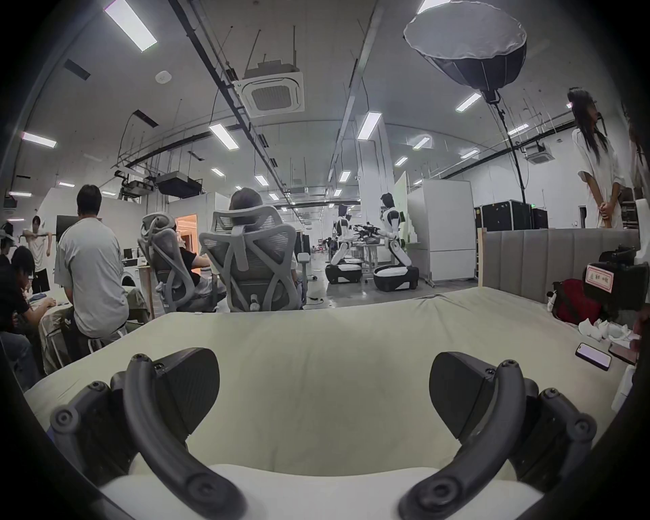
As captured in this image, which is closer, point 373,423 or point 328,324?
point 373,423

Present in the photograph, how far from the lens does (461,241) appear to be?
8.955ft

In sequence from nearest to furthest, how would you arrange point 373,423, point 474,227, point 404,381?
point 373,423, point 404,381, point 474,227

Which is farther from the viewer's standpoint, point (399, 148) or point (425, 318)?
point (399, 148)

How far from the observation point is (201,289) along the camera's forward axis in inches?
52.72

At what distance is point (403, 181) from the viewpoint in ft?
11.133

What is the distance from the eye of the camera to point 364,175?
5.658 metres

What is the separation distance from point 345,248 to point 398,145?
5.072 m

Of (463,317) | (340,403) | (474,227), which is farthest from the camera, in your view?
(474,227)

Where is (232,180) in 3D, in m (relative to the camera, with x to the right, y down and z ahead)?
(-3.735, -3.227, 6.734)

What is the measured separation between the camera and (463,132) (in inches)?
200.45

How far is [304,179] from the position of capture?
26.176ft

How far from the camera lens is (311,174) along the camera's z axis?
7825mm

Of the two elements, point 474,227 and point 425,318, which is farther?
point 474,227

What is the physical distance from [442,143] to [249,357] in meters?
8.754

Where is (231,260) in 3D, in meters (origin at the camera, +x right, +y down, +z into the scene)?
(-0.477, 0.001, 0.897)

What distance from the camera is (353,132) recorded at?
5.618 metres

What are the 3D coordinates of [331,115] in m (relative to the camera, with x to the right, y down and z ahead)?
(0.190, -4.593, 4.988)

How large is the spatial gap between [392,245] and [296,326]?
2472mm

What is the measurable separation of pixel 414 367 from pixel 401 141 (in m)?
7.569

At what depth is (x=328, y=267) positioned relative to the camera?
364.4 cm

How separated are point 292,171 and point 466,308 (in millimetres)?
8305

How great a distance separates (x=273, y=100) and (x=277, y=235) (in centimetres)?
296.4
